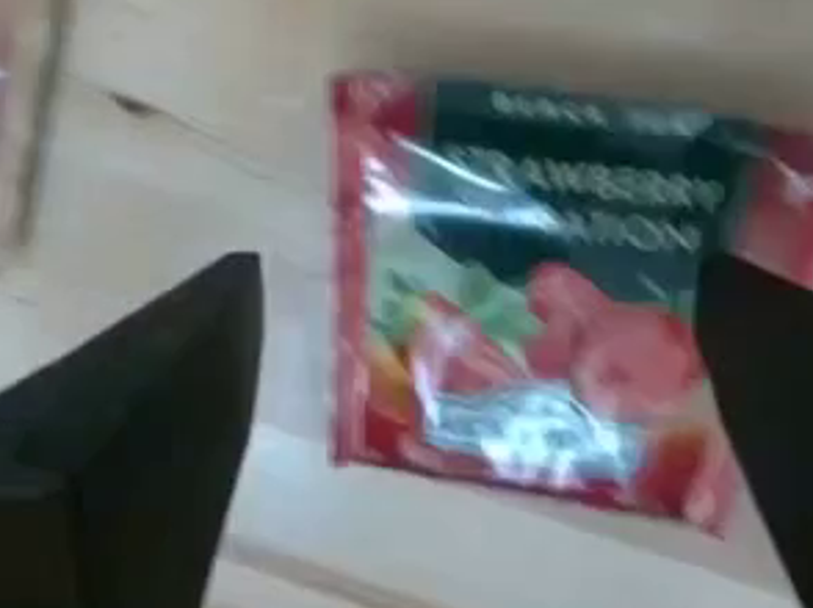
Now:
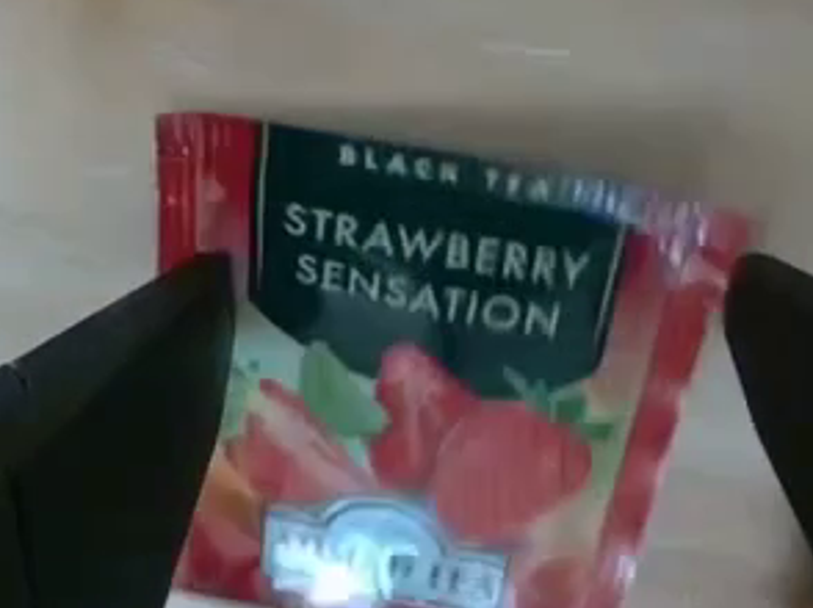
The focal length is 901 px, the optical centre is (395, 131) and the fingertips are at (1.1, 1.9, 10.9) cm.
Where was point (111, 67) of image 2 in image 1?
[301, 18]
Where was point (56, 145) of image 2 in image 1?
[249, 79]
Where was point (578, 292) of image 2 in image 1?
[708, 211]
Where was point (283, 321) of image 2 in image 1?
[442, 243]
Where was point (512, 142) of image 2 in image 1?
[649, 83]
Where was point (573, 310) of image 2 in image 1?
[704, 227]
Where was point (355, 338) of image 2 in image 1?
[507, 256]
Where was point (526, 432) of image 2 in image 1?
[662, 330]
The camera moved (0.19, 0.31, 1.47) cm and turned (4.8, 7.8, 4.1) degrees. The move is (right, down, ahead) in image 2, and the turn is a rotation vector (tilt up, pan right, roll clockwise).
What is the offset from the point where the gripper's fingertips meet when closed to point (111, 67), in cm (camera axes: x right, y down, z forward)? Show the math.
In image 1: (301, 18)
Lens distortion: small
With the camera's turn undone = (301, 18) rotated by (-4.8, -7.8, -4.1) degrees = (170, 104)
Parallax in x = 170 - 111 = 59 px
Pixels from centre = 170 - 395 = -225 px
Depth = (focal length · move right - pixels from centre · move ahead) / parallax = (901 · 0.19 - (-225) · 1.47) / 59 = (171.19 - (-330.75)) / 59 = 501.94 / 59 = 8.5 cm
Right of the camera = (x - centre x) · depth / focal length = (111 - 395) · 8.5 / 901 = -2.7 cm
Down from the camera = (y - centre y) · depth / focal length = (67 - 131) · 8.5 / 901 = -0.6 cm
From the fingertips = (right, down, depth) - fingertips = (-2.7, -0.6, 8.5) - (1.1, 1.9, 10.9) = (-3.8, -2.5, -2.4) cm
Is that point where the fingertips would close? no
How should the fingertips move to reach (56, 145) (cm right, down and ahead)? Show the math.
In image 1: (249, 79)
Lens distortion: small
With the camera's turn undone = (249, 79) rotated by (-4.8, -7.8, -4.1) degrees = (119, 170)
Parallax in x = 119 - 56 = 63 px
Pixels from centre = 119 - 395 = -276 px
Depth = (focal length · move right - pixels from centre · move ahead) / parallax = (901 · 0.19 - (-276) · 1.47) / 63 = (171.19 - (-405.72)) / 63 = 576.91 / 63 = 9.2 cm
Right of the camera = (x - centre x) · depth / focal length = (56 - 395) · 9.2 / 901 = -3.5 cm
Down from the camera = (y - centre y) · depth / focal length = (145 - 131) · 9.2 / 901 = 0.1 cm
From the fingertips = (right, down, depth) - fingertips = (-3.5, 0.1, 9.2) - (1.1, 1.9, 10.9) = (-4.6, -1.8, -1.7) cm
Is that point where the fingertips would close? no
